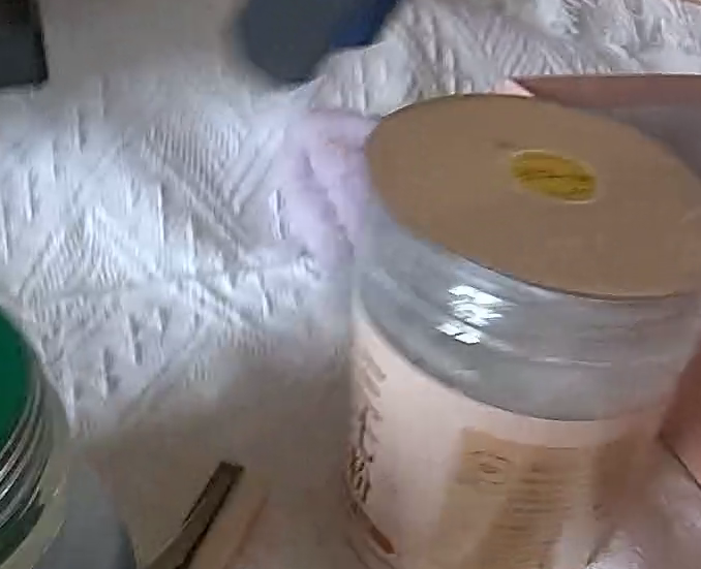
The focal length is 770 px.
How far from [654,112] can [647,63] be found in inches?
4.61

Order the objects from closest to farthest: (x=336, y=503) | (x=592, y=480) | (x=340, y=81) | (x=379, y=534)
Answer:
(x=592, y=480)
(x=379, y=534)
(x=336, y=503)
(x=340, y=81)

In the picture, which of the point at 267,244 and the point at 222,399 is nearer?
the point at 222,399

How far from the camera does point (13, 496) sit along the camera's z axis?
0.104 m

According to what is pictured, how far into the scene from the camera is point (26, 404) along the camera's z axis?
109 mm

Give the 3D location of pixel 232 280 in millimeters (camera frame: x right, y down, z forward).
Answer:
(-40, -2, 262)

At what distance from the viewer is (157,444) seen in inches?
8.03

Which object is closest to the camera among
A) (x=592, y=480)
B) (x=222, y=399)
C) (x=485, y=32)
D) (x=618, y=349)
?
(x=618, y=349)

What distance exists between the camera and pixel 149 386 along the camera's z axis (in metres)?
0.222

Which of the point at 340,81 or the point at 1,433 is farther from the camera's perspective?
the point at 340,81

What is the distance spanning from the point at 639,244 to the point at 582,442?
0.037m

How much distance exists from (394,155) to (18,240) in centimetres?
16.3

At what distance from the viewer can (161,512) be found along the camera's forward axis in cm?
18.4

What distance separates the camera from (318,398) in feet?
0.740

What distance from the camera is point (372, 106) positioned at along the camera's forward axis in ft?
0.990

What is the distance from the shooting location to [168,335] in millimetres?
242

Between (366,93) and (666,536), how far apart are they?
19.5 cm

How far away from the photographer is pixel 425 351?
0.133 metres

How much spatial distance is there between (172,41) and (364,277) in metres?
0.183

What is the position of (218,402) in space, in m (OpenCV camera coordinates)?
(-0.038, 0.034, 0.220)

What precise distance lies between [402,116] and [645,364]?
0.219 feet

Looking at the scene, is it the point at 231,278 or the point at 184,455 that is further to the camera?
the point at 231,278

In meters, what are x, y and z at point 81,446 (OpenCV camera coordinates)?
(-0.073, 0.044, 0.199)
